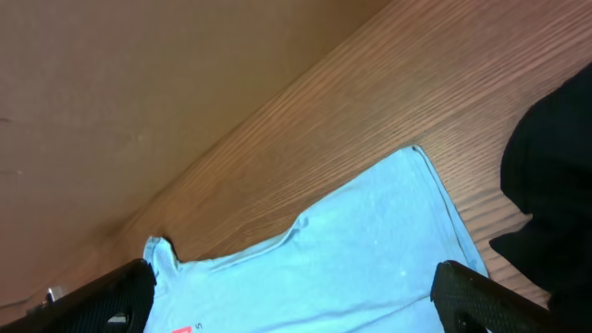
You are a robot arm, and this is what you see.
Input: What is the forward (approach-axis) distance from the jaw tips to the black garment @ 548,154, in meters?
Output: 0.177
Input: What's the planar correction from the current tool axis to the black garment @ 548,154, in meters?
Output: 0.227 right, 0.030 down
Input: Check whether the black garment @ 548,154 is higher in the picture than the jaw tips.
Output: yes
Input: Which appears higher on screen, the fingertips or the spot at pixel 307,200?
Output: the spot at pixel 307,200
